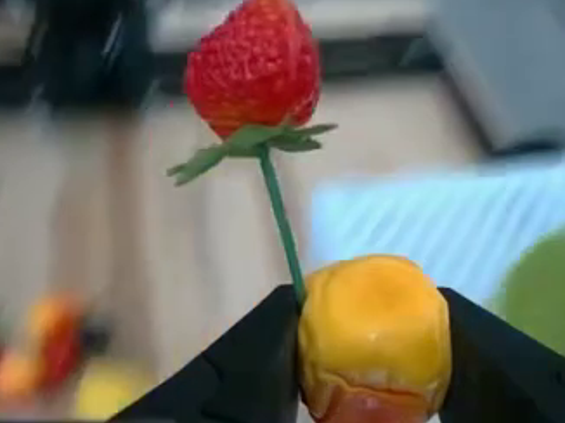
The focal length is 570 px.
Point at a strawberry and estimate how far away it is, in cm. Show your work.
Pixel: (252, 73)
Edge pixels: (206, 120), (309, 32)
Apparent size = sqrt((309 - 206)^2 + (120 - 32)^2) = 135 px
Real size: about 2.7 cm
Depth = focal length * real size / apparent size = 570 * 2.7 / 135 = 11.4 cm
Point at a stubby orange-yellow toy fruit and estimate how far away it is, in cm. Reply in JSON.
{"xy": [375, 323], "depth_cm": 8.8}
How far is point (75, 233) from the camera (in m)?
0.462
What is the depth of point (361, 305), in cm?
9.0
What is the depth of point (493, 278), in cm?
30.5
